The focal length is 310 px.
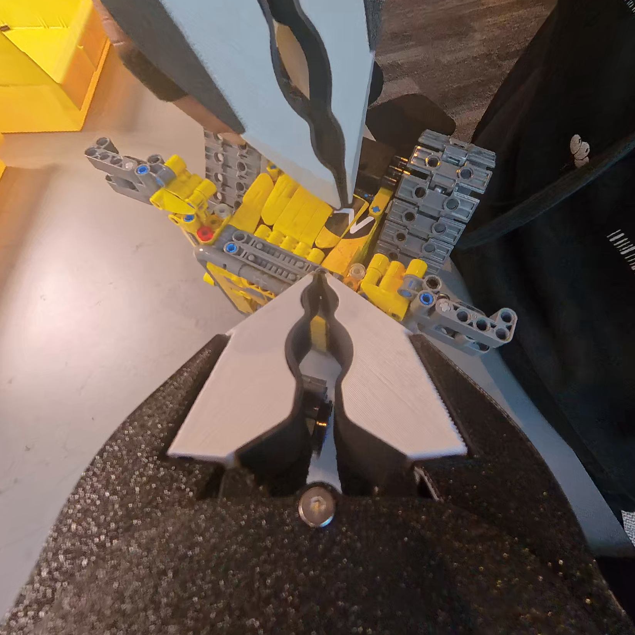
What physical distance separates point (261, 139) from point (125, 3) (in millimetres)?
48

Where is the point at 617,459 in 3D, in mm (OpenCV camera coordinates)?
(174, 81, 176)

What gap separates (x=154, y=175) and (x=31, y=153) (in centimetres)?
28.7

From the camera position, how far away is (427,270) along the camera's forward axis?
0.531ft

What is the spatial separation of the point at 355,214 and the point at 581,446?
0.210m

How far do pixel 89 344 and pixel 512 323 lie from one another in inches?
11.13

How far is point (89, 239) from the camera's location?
0.281 metres

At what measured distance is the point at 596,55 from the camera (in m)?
0.142

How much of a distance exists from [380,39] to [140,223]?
1880mm

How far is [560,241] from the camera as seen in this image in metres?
0.177

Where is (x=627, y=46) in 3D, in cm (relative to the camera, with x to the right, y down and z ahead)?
(13.9, -12.1, 13.0)

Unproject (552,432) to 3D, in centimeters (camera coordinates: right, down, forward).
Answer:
(16.5, 8.0, 21.4)

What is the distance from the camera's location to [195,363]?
0.288 ft

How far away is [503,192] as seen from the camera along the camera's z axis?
217mm

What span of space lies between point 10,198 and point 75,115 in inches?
3.95

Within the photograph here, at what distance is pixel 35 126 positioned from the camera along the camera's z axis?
320mm

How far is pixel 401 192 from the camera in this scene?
0.147 metres

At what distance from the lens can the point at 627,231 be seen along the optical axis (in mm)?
147
